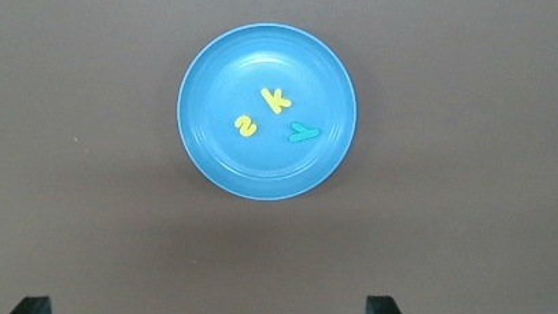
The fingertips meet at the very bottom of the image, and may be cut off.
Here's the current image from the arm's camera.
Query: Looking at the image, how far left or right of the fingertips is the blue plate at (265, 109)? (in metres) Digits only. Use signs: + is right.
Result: 0.033
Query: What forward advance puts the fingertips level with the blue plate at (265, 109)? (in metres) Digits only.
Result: 0.444
